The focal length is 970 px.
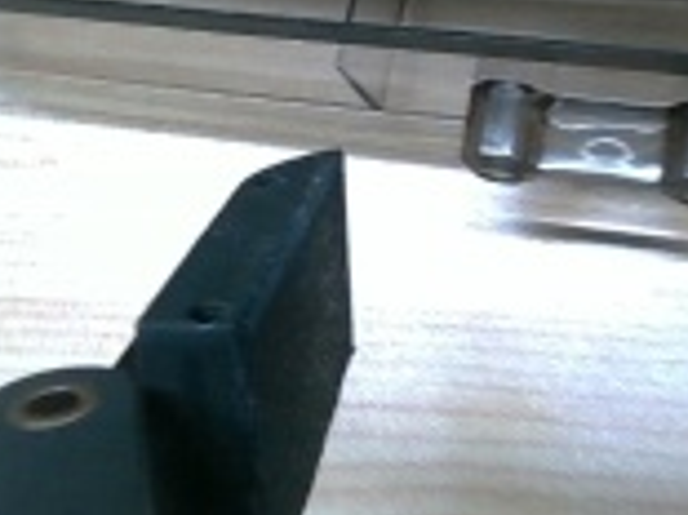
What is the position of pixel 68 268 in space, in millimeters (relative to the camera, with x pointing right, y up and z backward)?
(-42, -1, -160)

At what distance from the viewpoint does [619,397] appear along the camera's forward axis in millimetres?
127

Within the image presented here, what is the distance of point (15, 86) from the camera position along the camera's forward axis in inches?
6.73

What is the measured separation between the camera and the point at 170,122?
159mm

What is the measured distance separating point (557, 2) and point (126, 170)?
0.073m

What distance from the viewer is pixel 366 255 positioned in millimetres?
144

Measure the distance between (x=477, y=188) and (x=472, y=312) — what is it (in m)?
0.018

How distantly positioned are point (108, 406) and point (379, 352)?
3.02 inches

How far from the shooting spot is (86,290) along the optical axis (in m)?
0.158

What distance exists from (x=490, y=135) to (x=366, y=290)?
0.157 ft

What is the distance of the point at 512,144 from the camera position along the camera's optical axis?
0.099 meters

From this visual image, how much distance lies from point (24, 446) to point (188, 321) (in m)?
0.012

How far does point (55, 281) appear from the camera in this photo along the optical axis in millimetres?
161

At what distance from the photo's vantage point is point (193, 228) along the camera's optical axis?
0.154m

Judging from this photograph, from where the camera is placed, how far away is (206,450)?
71mm

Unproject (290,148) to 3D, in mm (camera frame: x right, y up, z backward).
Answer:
(-8, 17, -151)

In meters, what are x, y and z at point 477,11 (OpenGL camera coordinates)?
(0.020, 0.038, -0.144)
